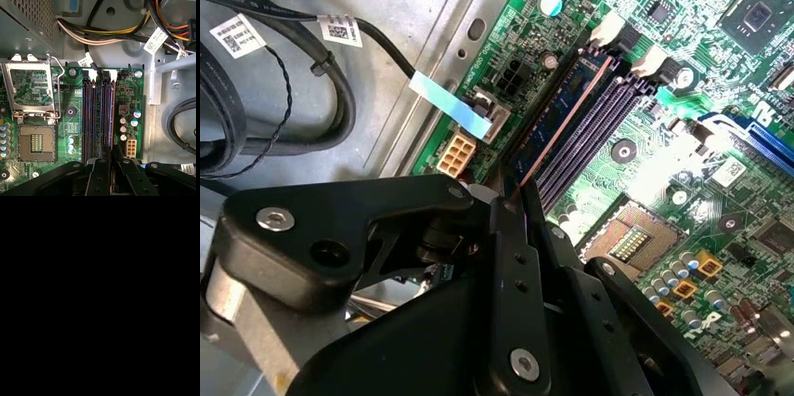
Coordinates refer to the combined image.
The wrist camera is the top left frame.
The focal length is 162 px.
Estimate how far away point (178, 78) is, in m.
0.193
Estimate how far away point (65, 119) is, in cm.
18.0
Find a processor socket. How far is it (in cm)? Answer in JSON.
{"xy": [34, 143], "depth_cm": 18.1}
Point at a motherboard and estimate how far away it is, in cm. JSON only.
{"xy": [130, 87], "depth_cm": 17.9}
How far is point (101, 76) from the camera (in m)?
0.170
